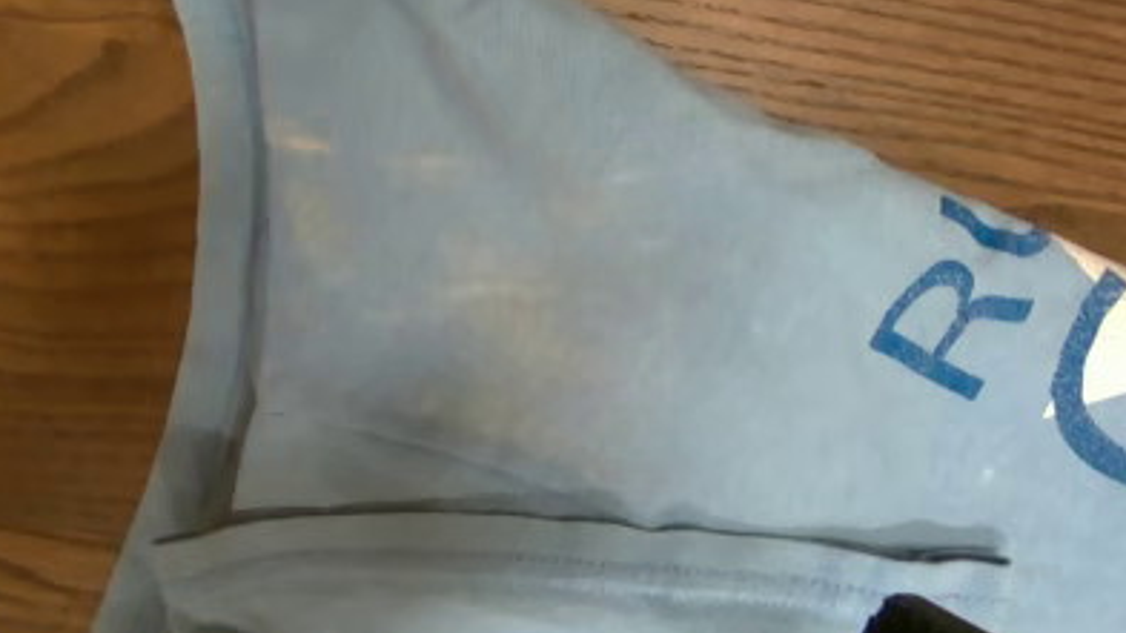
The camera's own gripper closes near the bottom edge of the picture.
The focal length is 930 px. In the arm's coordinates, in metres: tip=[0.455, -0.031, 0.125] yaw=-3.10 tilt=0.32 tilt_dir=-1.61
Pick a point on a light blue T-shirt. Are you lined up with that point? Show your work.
Light blue T-shirt: pixel (646, 385)
Spot straight below the gripper: (408, 371)
Offset right in the image ≈ 0.055 m
Offset up in the image ≈ -0.001 m
Image right, in the arm's axes = (cos(yaw), sin(yaw)) = (cos(-3.10), sin(-3.10)) = (-0.999, -0.042)
Image up, in the arm's axes = (-sin(yaw), cos(yaw)) = (0.042, -0.999)
Move = offset right × image right + offset up × image up = 0.055 × (-0.999, -0.042) + (-0.001) × (0.042, -0.999) = (-0.055, -0.001) m
Target = tip + move = (0.455, -0.031) + (-0.055, -0.001) = (0.400, -0.032) m
Distance to move = √((-0.055)² + (-0.001)²) = 0.055 m
Lined up (within 0.02 m)? 0.055 ≥ 0.02, so no
